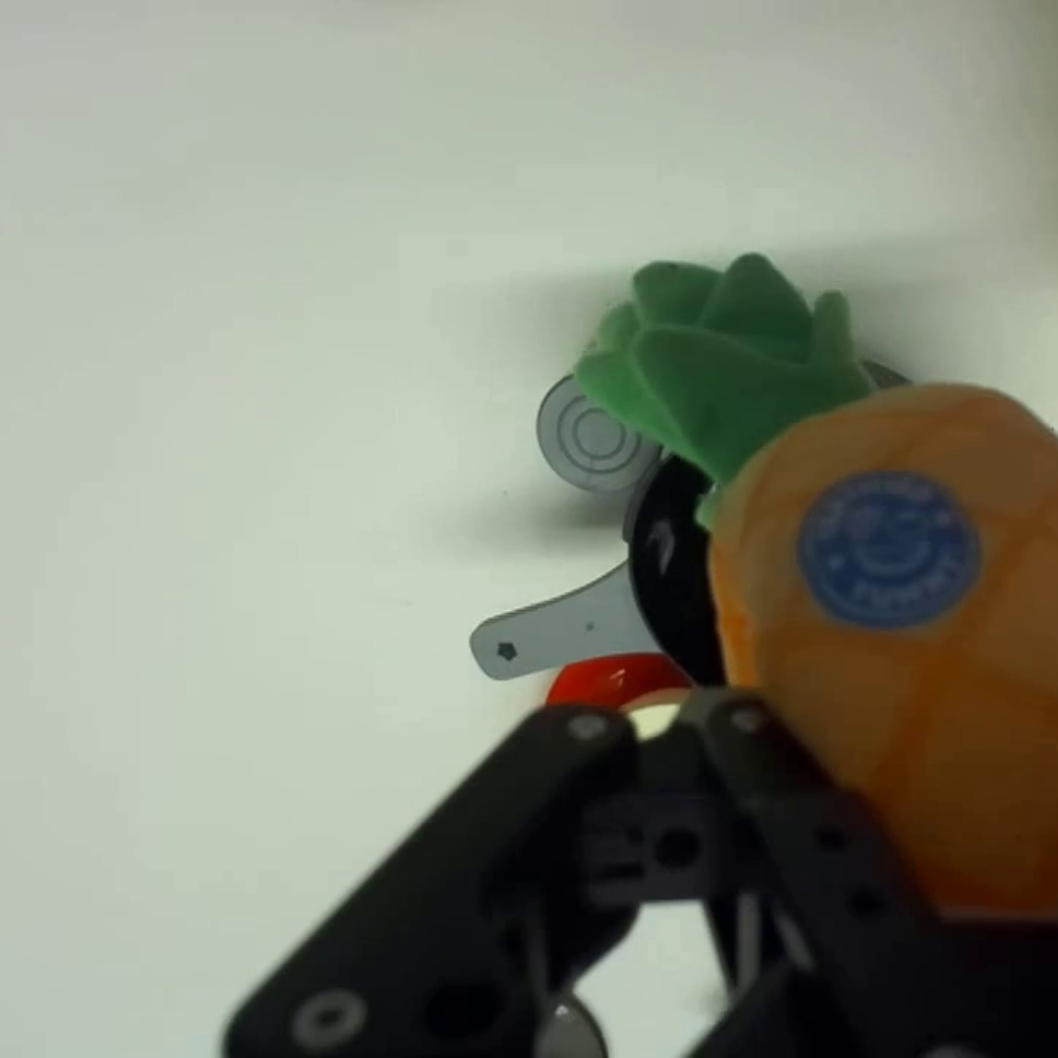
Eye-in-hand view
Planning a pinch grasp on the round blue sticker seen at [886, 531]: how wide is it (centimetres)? approx. 2.2 cm
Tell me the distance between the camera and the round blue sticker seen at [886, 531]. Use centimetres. approx. 13.2 cm
